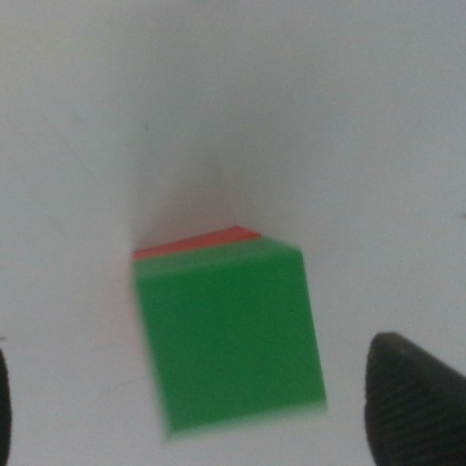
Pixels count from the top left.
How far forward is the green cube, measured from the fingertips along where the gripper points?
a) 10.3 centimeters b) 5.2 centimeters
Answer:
b
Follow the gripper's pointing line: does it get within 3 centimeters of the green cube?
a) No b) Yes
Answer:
b
